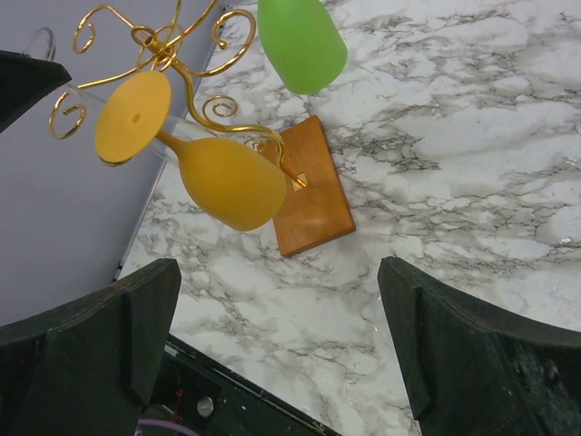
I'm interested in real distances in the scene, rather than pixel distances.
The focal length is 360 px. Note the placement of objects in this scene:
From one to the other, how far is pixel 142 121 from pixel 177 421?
1.658 ft

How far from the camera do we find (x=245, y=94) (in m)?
0.718

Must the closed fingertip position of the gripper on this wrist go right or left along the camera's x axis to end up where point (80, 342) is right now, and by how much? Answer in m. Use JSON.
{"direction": "left", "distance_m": 0.043}

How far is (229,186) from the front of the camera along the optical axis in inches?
12.66

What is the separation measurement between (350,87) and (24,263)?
65.8cm

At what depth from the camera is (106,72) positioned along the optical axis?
27.08 inches

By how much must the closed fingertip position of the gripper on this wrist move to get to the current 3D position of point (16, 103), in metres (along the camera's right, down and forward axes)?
(-0.182, -0.099, 0.090)

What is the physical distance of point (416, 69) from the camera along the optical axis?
0.558 m

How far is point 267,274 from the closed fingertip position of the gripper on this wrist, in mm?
431

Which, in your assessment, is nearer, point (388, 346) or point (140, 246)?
point (388, 346)

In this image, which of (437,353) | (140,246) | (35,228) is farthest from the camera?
(140,246)

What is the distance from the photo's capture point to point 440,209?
0.478 m

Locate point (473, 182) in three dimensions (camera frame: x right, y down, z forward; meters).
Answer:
(0.239, -0.050, 0.469)

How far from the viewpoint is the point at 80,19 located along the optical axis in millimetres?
631

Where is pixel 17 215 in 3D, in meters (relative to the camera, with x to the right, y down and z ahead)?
(-0.477, -0.007, 0.611)

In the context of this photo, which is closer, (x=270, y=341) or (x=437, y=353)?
(x=437, y=353)

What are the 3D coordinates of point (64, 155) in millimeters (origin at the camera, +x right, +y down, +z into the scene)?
(-423, -119, 655)

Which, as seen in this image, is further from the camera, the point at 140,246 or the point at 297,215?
the point at 140,246

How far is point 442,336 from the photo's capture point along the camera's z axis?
3.49 inches

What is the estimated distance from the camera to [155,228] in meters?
0.724

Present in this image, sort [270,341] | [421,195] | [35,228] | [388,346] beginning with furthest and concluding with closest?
[35,228], [270,341], [421,195], [388,346]

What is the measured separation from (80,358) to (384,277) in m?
0.107

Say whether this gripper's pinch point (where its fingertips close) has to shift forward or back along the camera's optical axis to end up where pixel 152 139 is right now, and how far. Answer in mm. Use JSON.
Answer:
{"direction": "forward", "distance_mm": 91}

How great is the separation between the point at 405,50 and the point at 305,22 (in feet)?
0.989

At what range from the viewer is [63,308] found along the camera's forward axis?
0.093 meters

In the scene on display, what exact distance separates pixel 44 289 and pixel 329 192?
57.2 cm

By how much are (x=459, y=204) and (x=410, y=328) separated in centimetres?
40.4
